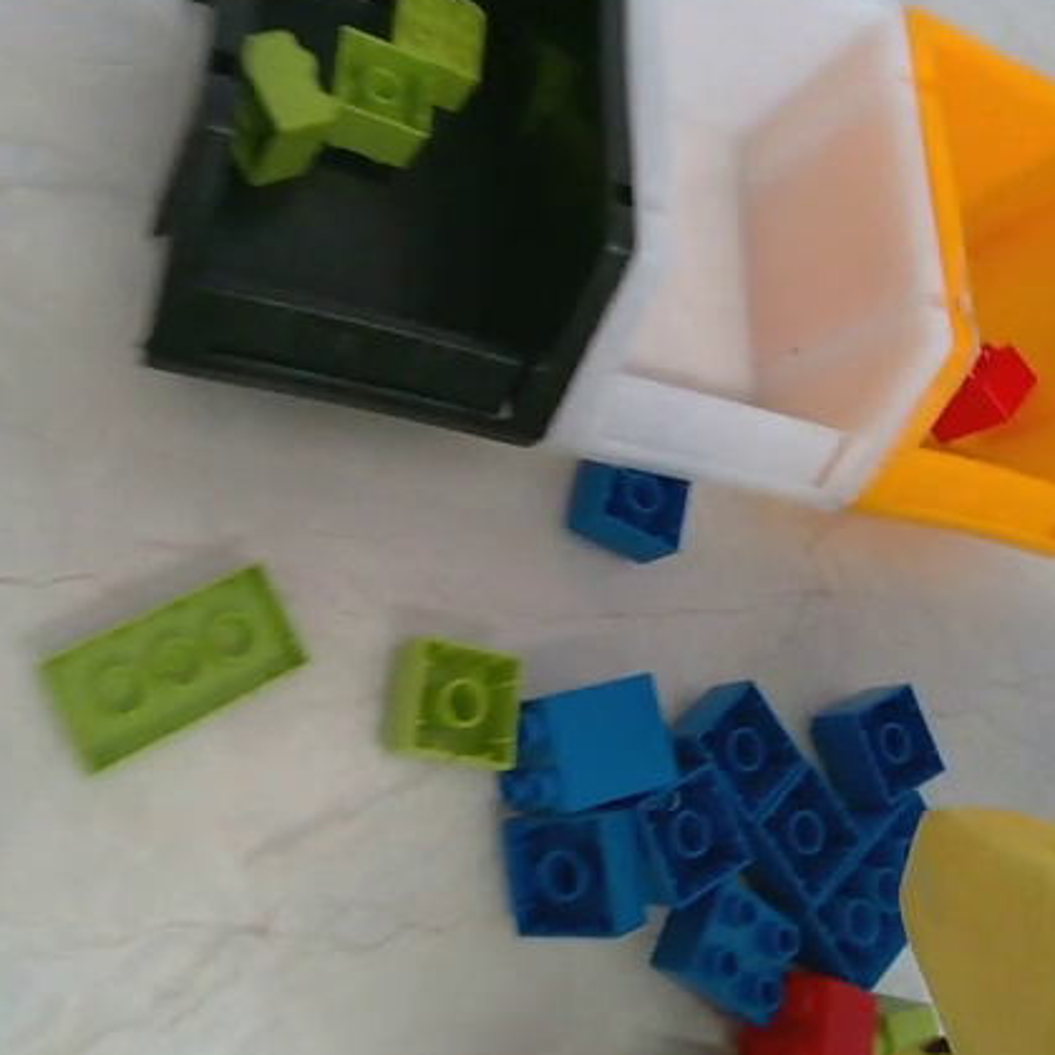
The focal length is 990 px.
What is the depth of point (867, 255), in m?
0.35
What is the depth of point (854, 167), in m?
0.36
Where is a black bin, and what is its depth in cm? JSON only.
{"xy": [441, 288], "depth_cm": 33.2}
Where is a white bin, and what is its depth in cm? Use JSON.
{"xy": [771, 343], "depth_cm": 38.8}
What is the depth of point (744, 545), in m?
0.36
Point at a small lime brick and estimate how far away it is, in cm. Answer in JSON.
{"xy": [456, 696], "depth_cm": 28.1}
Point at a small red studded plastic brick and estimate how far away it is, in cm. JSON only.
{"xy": [814, 1043], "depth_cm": 28.1}
